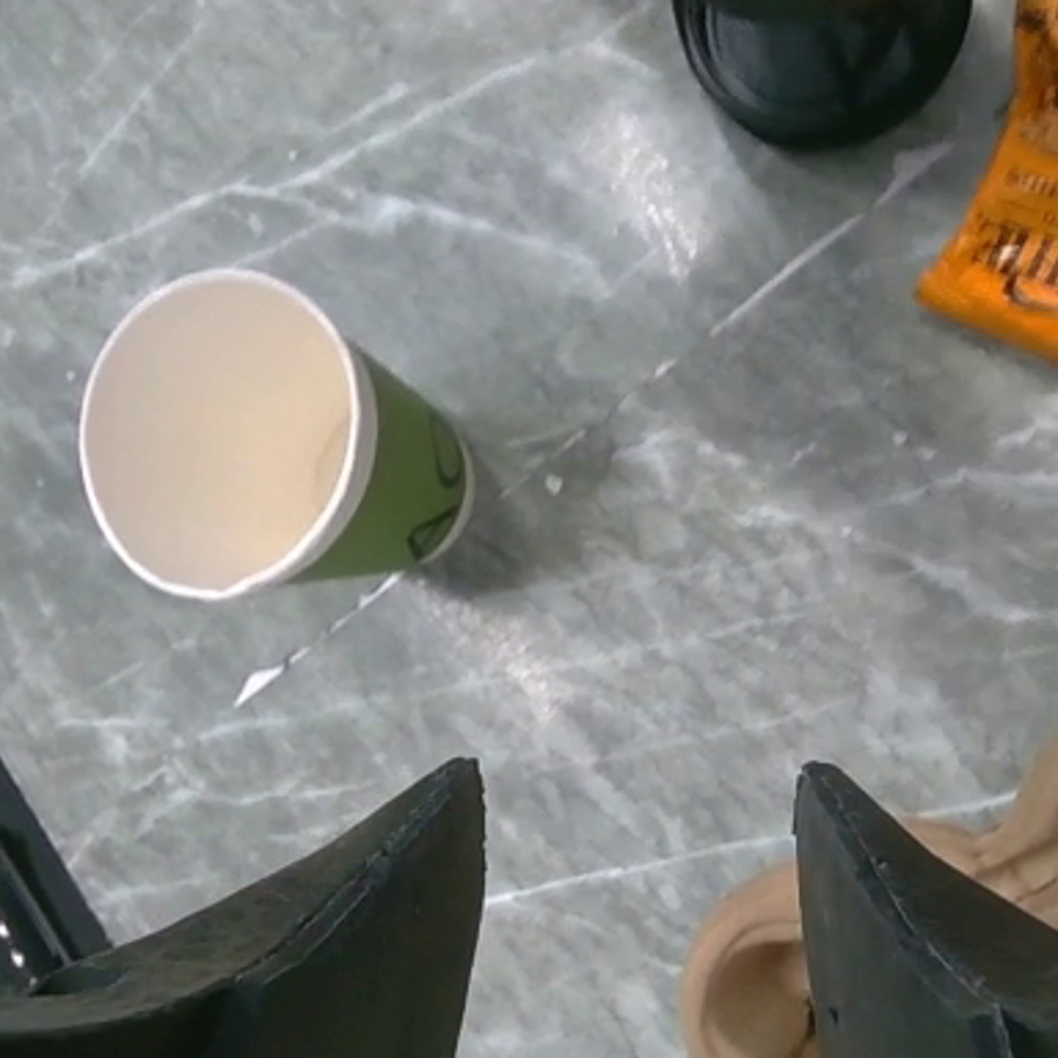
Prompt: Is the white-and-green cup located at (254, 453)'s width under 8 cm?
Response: no

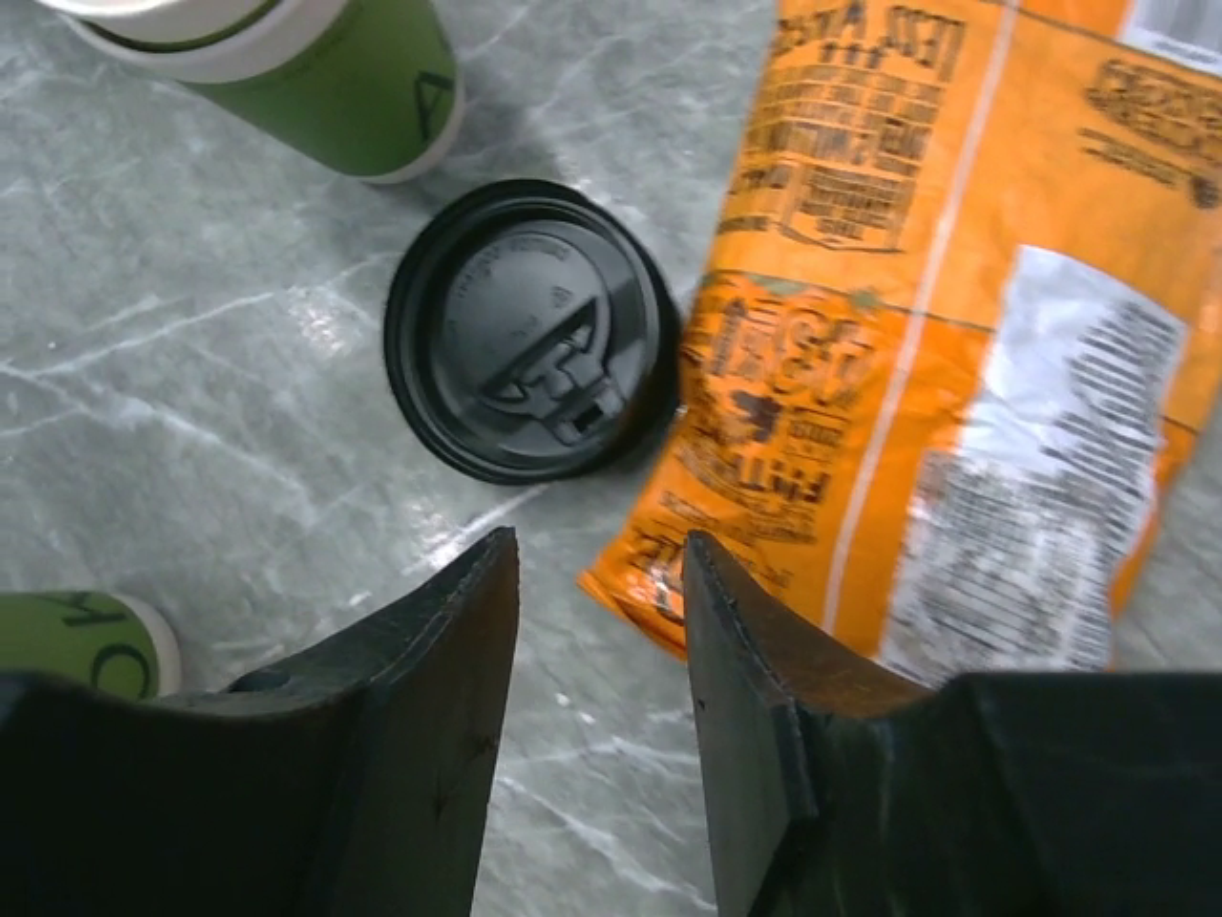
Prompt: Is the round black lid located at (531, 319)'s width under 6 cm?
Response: no

